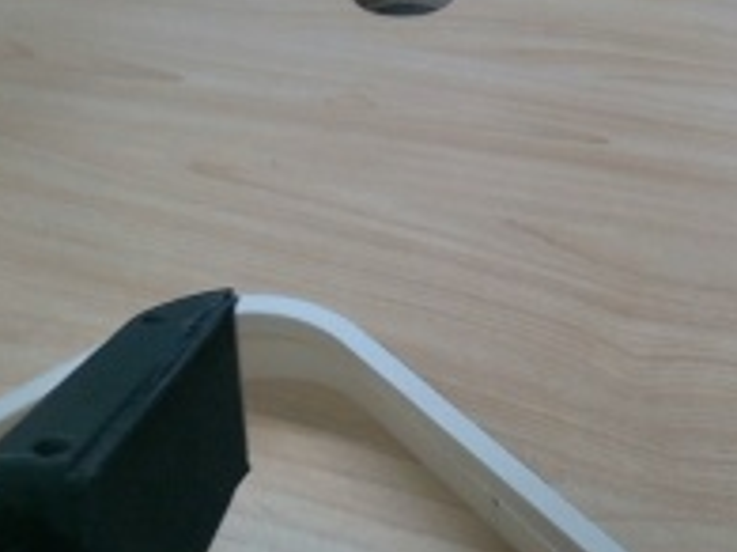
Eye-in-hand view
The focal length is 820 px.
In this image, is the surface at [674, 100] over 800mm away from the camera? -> Nope
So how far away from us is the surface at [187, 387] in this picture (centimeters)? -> Somewhere near 8.5cm.
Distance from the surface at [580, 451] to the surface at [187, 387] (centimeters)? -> Approximately 14.5cm.
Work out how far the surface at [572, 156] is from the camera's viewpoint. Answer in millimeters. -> 297mm, roughly.
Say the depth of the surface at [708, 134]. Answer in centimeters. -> That's 30.3cm.
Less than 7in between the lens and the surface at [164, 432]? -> Yep
